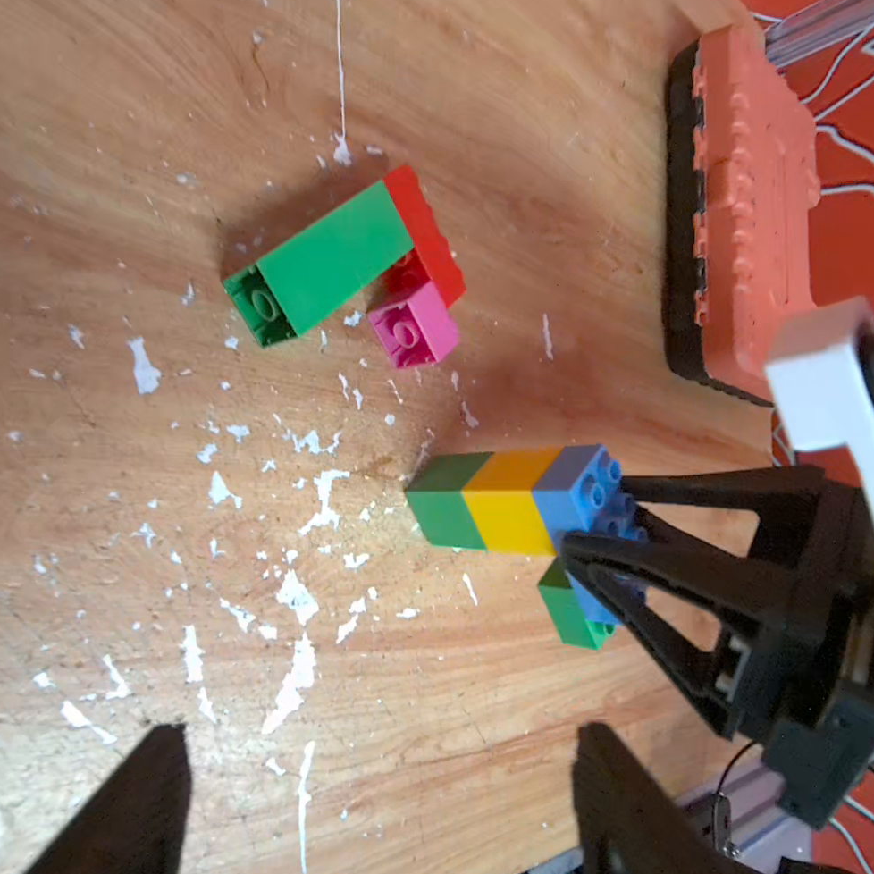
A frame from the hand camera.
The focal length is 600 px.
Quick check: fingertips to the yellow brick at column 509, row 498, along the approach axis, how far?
Approx. 14.9 centimetres.
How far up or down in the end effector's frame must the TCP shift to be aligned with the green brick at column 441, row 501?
You'd move 7.4 centimetres down.
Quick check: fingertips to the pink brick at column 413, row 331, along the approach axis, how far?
Approx. 20.4 centimetres.
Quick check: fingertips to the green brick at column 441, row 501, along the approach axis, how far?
Approx. 17.2 centimetres.
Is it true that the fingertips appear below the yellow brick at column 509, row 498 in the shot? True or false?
True.
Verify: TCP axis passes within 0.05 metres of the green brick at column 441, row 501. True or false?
false
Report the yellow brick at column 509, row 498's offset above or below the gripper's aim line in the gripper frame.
It's 5.6 centimetres down.
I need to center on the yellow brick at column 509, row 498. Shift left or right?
Confirmed: right.
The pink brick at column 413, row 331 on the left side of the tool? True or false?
false
